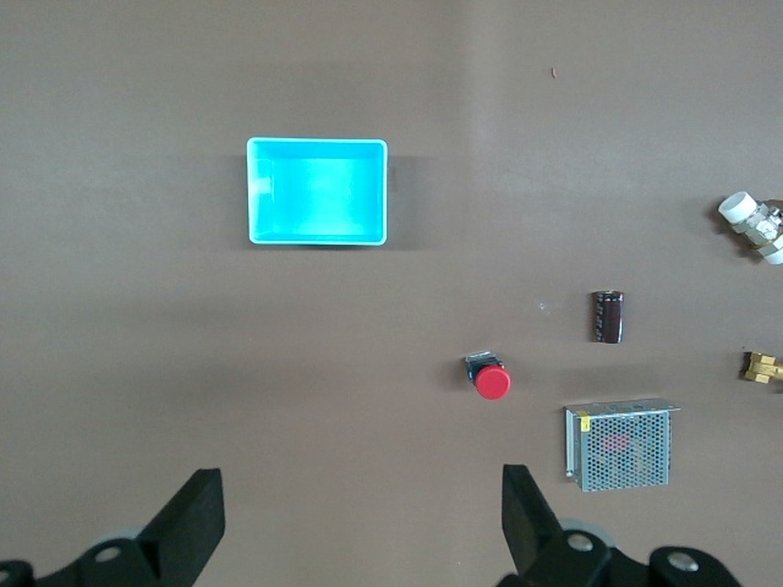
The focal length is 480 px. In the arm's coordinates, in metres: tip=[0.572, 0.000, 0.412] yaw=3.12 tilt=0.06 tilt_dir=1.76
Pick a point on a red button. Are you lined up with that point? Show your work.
Red button: pixel (493, 379)
Where the gripper would land: (382, 299)
Error right in the image ≈ 0.121 m
Error up in the image ≈ -0.080 m
Image right, in the arm's axes = (cos(yaw), sin(yaw)) = (cos(3.12), sin(3.12)) = (-1.000, 0.022)
Image up, in the arm's axes = (-sin(yaw), cos(yaw)) = (-0.022, -1.000)
Move = error right × image right + error up × image up = 0.121 × (-1.000, 0.022) + (-0.080) × (-0.022, -1.000) = (-0.119, 0.083) m
Goal = tip + move = (0.572, 0.000) + (-0.119, 0.083) = (0.453, 0.083) m
Length of the move = √((-0.119)² + 0.083²) = 0.145 m
Lined up (within 0.02 m)? 0.145 ≥ 0.02, so no
